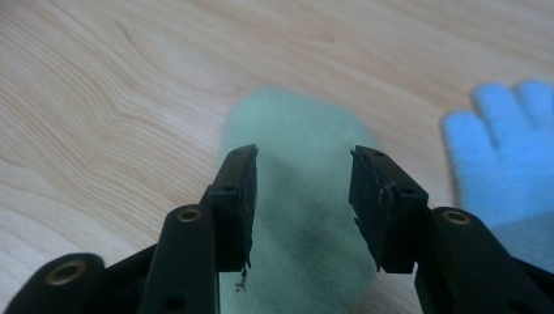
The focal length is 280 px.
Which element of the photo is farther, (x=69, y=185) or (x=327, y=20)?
(x=327, y=20)

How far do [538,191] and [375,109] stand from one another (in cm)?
7.9

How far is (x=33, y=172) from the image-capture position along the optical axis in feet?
0.452

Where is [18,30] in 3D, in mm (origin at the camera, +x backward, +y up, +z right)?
(-174, 78, -159)

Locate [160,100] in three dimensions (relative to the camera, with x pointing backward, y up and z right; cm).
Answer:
(-15.4, 3.1, -6.3)

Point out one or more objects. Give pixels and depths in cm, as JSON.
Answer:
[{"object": "counter", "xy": [98, 79], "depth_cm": 16.0}, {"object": "blue glove", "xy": [506, 157], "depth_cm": 13.1}, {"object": "green mitten", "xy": [297, 196], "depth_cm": 13.3}]

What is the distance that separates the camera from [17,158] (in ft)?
0.460

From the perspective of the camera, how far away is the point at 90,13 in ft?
0.593

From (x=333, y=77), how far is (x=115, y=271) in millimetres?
139

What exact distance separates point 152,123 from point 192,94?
2.6 cm

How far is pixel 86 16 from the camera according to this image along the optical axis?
18.0 centimetres

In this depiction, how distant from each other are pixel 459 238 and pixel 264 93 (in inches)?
4.67

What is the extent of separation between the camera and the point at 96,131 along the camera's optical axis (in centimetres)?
14.7

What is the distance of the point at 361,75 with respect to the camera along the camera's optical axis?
0.161m

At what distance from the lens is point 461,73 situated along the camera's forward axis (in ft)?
0.529

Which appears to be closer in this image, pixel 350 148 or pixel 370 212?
pixel 370 212

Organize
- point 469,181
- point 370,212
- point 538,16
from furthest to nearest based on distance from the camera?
1. point 538,16
2. point 469,181
3. point 370,212

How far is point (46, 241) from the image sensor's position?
0.125 metres
